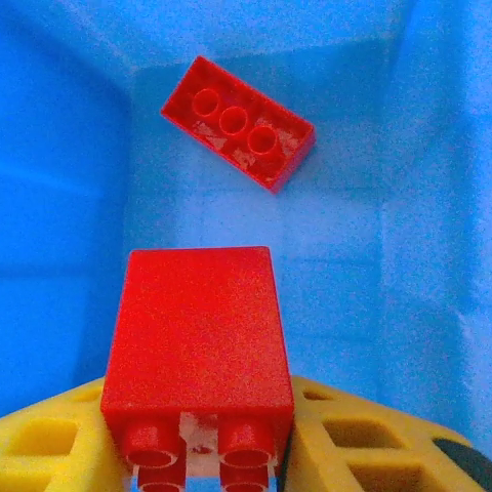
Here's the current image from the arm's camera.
<question>Moving the resting red brick at [238, 123] so it sits at the held red brick at [197, 338]: farther from the camera, or closer to the camera?
[A] closer [B] farther</question>
<answer>A</answer>
<question>Starting from the resting red brick at [238, 123], which way in the image do you go to reach the held red brick at [197, 338]: up or down?
[A] up [B] down</question>
<answer>B</answer>
<question>Is the resting red brick at [238, 123] thinner than 3 in in width?
[A] Yes [B] No</question>
<answer>A</answer>
